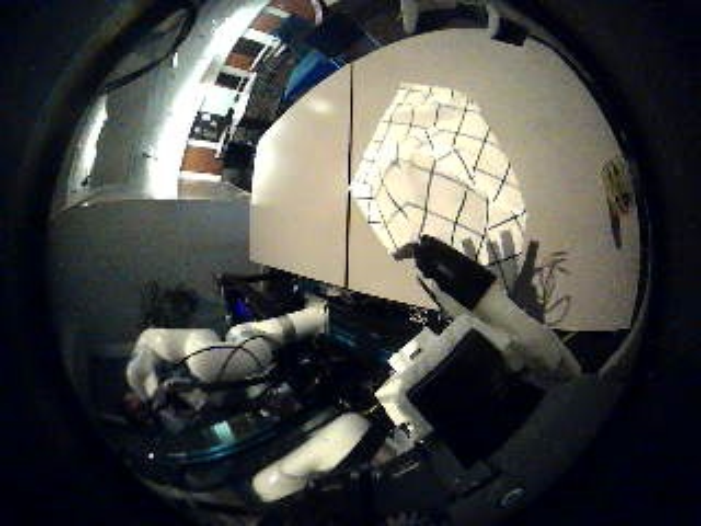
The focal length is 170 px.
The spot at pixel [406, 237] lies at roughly 257 millimeters from the camera.
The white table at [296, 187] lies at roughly 614 millimeters from the camera.
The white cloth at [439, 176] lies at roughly 196 millimeters from the camera.
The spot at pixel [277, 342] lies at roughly 421 millimeters from the camera.
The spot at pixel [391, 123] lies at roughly 326 millimeters from the camera.
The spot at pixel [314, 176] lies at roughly 538 millimeters from the camera.
